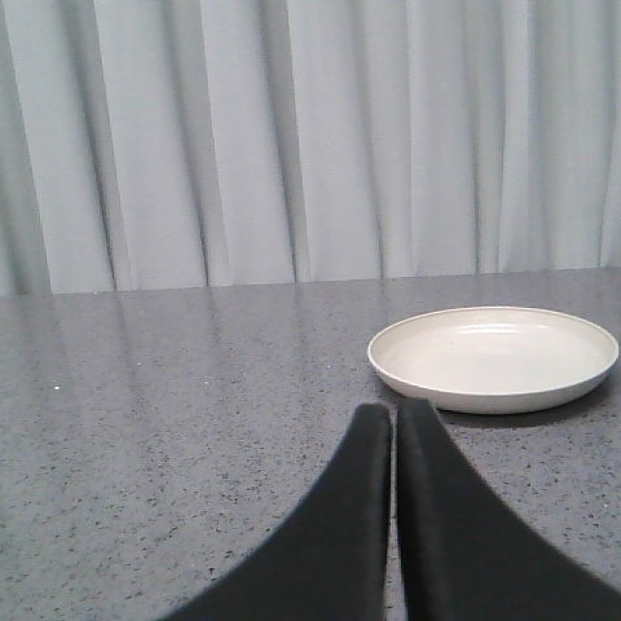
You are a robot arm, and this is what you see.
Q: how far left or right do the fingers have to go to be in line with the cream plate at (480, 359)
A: It comes to 8.5 cm to the right.
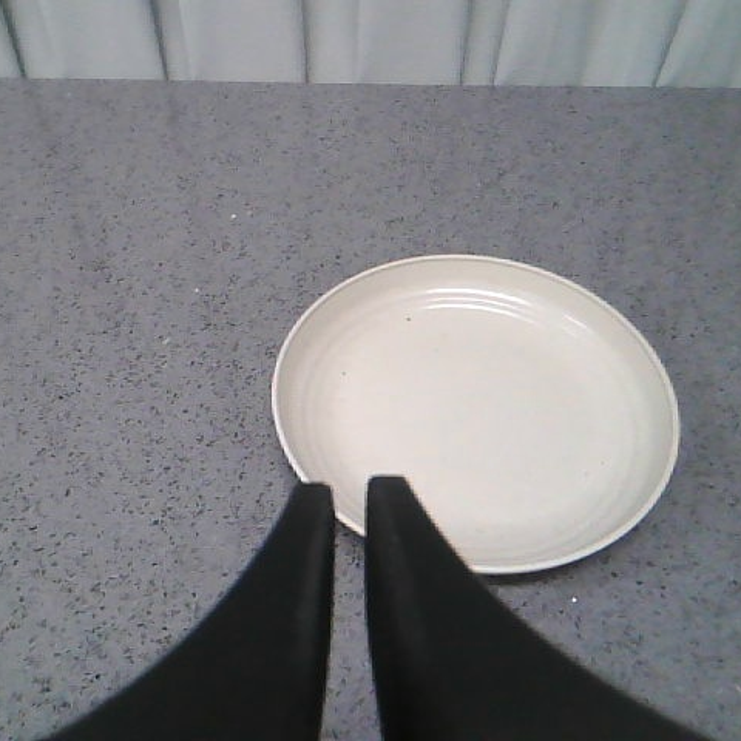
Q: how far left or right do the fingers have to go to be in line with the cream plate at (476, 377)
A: It comes to 7.6 cm to the right.
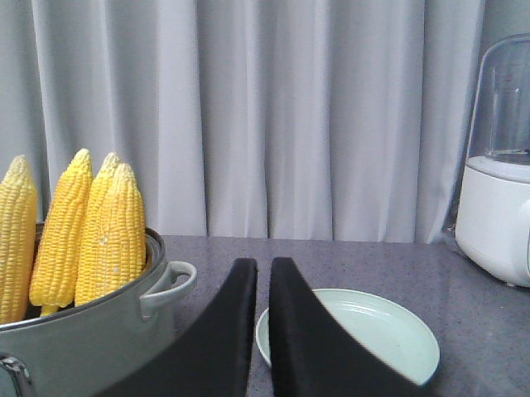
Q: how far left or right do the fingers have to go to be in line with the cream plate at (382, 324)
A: It comes to 14.6 cm to the right.
